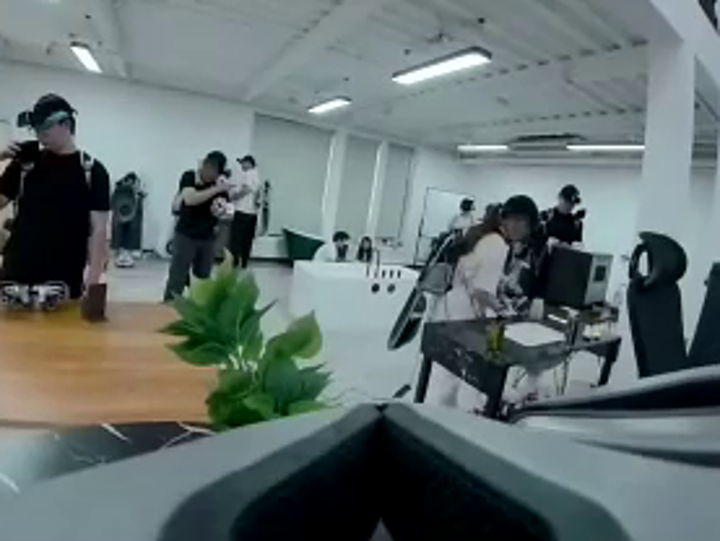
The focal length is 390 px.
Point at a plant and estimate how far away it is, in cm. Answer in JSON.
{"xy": [243, 347], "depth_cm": 47.1}
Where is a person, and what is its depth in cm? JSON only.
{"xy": [45, 214], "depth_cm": 149.2}
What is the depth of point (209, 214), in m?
3.267
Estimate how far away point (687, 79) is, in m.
2.062
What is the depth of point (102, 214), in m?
1.724
